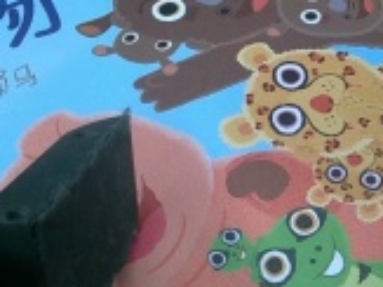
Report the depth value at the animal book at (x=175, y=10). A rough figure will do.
0.14 metres
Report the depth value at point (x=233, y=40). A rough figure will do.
0.13 metres
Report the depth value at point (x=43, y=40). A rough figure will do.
0.14 metres
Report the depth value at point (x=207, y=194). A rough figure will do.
0.11 metres
